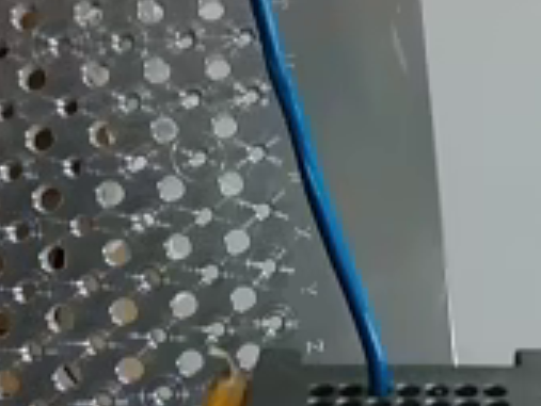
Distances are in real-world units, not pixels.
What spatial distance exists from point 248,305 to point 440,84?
104 mm

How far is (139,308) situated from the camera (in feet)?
1.09

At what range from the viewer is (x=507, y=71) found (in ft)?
1.13

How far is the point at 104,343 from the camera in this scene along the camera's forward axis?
1.091 ft

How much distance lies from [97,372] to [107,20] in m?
0.12

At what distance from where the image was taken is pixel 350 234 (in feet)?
1.10

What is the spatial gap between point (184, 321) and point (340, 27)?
115mm

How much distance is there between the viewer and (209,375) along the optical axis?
0.33 metres

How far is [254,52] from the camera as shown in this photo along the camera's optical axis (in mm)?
338

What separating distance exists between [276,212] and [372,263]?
38 mm

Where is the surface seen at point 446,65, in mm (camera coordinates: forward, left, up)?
(343, -63, 49)

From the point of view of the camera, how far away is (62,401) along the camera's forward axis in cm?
33.0

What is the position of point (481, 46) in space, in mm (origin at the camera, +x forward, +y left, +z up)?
(344, -76, 57)

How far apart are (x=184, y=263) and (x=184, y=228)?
1.2 cm

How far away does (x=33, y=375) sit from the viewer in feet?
1.08

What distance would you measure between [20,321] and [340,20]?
14.8 centimetres

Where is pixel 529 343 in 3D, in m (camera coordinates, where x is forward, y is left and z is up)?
(0.343, -0.095, -0.052)

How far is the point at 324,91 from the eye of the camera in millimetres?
338
